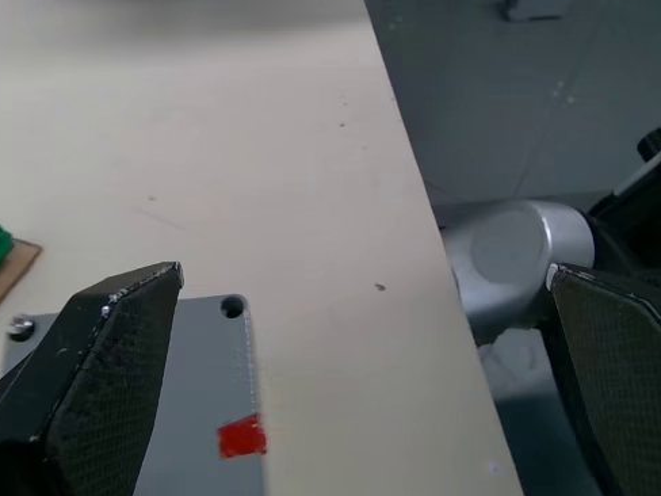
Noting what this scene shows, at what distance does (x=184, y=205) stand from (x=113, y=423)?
0.18 meters

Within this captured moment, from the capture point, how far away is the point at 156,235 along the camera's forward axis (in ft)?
0.77

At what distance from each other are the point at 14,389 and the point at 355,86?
0.26 m

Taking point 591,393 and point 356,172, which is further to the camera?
point 356,172

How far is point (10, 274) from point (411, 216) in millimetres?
178

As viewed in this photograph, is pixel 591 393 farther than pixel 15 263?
No

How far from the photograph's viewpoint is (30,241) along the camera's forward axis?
229 millimetres

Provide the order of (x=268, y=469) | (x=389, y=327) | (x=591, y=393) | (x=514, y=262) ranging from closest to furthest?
1. (x=591, y=393)
2. (x=268, y=469)
3. (x=389, y=327)
4. (x=514, y=262)

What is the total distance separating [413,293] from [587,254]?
0.20 meters

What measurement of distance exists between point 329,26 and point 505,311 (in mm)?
224

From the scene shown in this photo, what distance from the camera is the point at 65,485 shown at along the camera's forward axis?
0.194 feet

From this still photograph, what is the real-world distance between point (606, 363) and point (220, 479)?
103mm

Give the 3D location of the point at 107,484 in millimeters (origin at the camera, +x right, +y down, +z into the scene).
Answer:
(-29, 31, 68)

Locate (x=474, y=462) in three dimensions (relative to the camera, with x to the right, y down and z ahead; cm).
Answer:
(5.3, 7.9, 19.9)

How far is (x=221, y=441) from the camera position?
14.6cm

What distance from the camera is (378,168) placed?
10.46 inches

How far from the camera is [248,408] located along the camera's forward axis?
0.490ft

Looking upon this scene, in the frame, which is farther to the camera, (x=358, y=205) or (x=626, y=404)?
(x=358, y=205)

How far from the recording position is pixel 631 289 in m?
0.08

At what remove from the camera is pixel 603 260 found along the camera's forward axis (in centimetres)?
37.4

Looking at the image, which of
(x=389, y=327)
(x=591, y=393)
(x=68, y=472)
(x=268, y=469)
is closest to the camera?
(x=68, y=472)

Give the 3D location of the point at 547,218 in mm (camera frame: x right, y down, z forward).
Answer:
(151, -21, 373)

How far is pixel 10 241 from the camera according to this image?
8.69 inches
